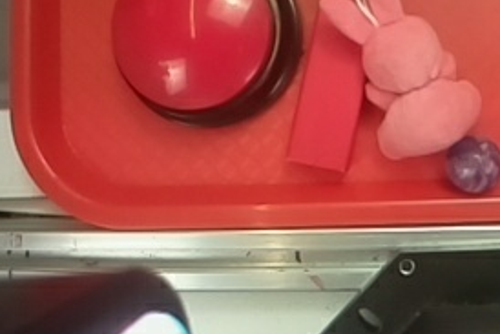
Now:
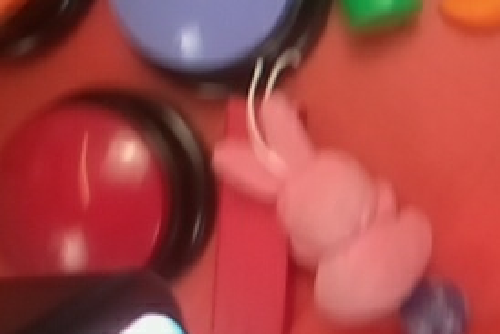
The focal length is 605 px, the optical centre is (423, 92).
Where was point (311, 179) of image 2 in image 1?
[395, 34]
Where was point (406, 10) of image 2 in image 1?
out of view
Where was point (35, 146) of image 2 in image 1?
out of view
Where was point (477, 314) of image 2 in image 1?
out of view
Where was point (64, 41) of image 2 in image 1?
out of view
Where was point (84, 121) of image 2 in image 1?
out of view
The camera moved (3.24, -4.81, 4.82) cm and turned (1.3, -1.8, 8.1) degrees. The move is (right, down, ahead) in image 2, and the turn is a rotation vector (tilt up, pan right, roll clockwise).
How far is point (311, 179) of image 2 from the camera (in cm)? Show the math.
In image 1: (395, 34)
Lens distortion: small
Without the rotation = (395, 34) rotated by (-1.3, 1.8, -8.1) degrees = (407, 51)
Parallax in y = 51 − 179 = -128 px
Pixels from centre = 51 − 92 = -41 px
Depth = (focal length × move down − pixels from centre × move ahead) / parallax = (605 × (-4.81) − (-41) × 4.82) / (-128) = (-2910.05 − (-197.62)) / (-128) = -2712.43 / (-128) = 21.2 cm
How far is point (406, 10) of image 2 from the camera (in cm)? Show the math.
In image 1: out of view, so can't triangulate
Depth by eye ≈ 22.2 cm
